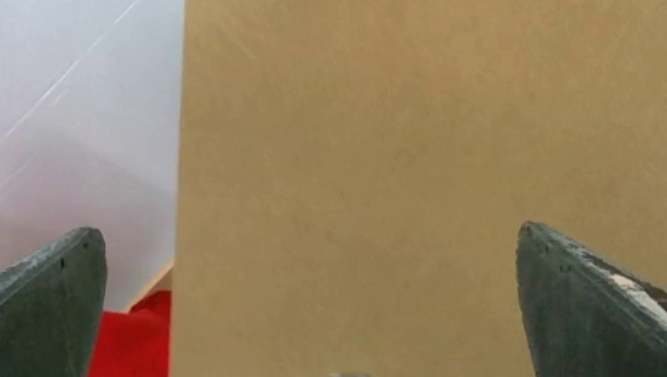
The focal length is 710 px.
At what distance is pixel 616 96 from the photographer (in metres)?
0.279

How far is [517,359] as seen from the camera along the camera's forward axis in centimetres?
34.7

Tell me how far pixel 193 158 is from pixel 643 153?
0.181 m

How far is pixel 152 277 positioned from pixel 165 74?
0.244m

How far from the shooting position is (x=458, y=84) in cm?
27.1

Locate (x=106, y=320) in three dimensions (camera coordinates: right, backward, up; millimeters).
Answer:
(-133, -417, -77)

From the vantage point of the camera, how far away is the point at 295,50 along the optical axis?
0.253 metres

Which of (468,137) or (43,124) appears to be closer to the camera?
(468,137)

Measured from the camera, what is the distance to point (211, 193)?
27.5 centimetres

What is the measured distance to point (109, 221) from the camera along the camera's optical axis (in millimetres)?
754

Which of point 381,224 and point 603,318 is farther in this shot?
point 381,224

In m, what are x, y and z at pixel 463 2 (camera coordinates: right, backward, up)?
(0.047, -0.255, 0.067)

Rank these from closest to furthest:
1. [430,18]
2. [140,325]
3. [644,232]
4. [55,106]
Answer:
[430,18] → [644,232] → [140,325] → [55,106]

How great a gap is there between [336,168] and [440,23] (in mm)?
68

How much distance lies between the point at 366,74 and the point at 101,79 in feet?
1.573

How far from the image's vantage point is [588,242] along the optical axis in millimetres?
312

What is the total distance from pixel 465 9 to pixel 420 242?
0.330 feet

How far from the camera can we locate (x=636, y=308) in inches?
3.84

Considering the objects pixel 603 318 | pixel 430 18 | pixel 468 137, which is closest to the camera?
pixel 603 318

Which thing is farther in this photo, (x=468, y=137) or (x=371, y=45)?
(x=468, y=137)

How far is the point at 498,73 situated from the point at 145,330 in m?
0.283

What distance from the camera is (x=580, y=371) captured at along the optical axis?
11.4 cm

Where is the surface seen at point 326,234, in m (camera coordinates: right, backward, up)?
(-0.003, -0.294, -0.019)
